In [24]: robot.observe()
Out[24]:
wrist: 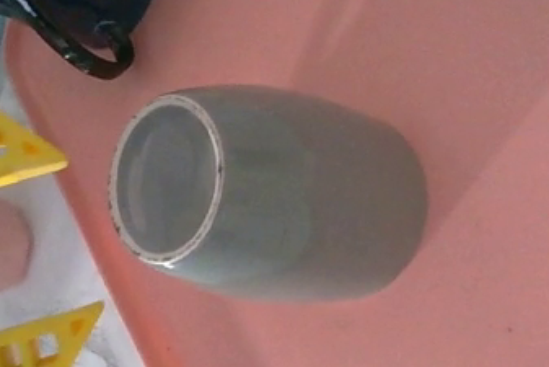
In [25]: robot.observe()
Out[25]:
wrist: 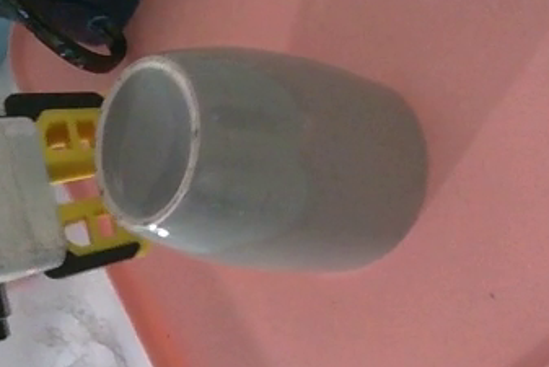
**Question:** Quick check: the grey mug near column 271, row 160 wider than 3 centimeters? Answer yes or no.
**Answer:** Yes

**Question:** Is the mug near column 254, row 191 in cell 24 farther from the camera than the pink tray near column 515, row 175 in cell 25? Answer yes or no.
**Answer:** No

